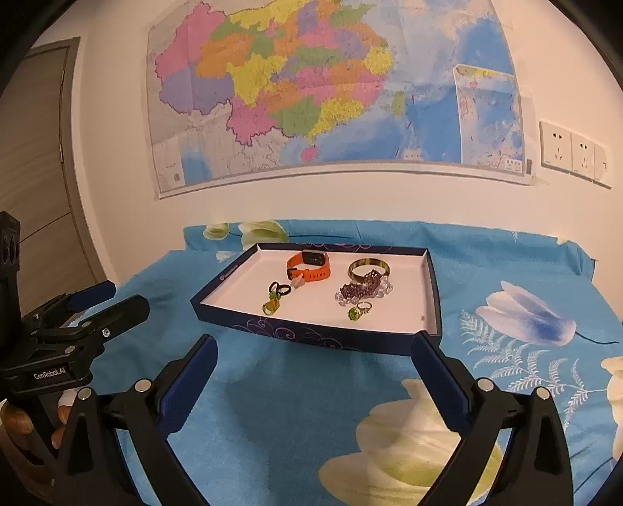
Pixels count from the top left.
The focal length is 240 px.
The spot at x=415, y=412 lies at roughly 15.5 centimetres from the camera.
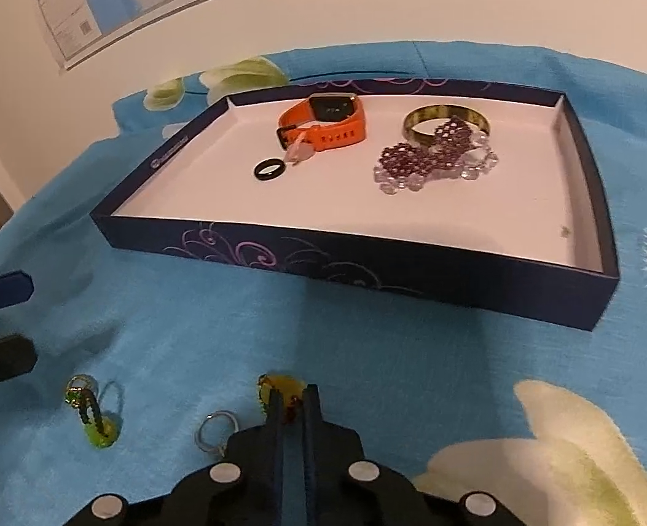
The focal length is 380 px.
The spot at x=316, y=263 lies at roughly 16.5 centimetres from the camera.
